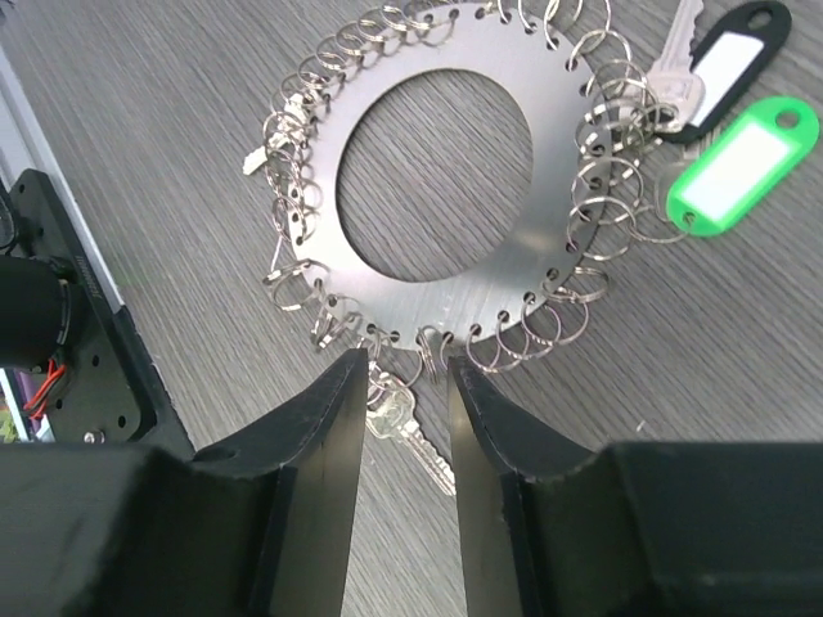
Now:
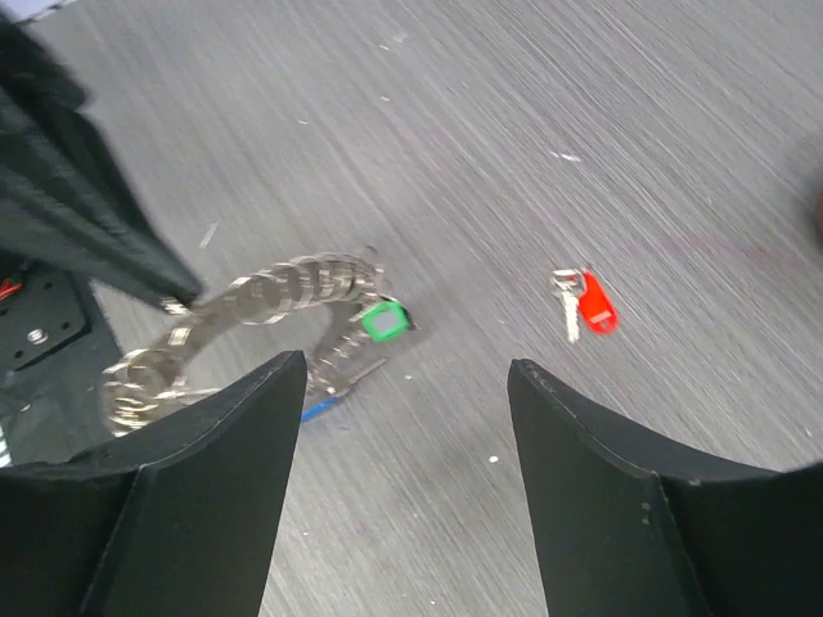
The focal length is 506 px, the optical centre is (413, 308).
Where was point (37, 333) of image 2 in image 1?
[93, 436]
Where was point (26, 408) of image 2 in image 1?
hidden
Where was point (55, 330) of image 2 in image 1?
[113, 429]
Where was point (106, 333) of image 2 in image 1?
[172, 427]
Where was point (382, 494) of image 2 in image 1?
out of view
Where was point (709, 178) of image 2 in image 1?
out of view
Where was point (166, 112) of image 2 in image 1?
[190, 49]
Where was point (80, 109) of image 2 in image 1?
moved
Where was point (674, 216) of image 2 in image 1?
out of view
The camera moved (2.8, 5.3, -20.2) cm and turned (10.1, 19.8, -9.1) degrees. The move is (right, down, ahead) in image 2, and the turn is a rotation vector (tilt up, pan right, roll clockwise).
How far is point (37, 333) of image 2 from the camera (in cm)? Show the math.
Match in image 1: (93, 436)
Lens distortion: small
Without the rotation = (93, 436) rotated by (-10.1, -19.8, 9.1) degrees = (-316, 514)
Disparity in x = -316 - 37 = -353 px
Pixels from centre = -316 - 413 = -729 px
Depth = (focal length * move right - pixels from centre * move ahead) / disparity = (506 * 2.8 - (-729) * (-20.2)) / (-353) = (1416.8 - 14725.8) / (-353) = -13309 / (-353) = 37.7 cm
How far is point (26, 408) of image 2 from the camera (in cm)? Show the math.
Match in image 1: hidden, so can't triangulate
Depth ≈ 37.1 cm
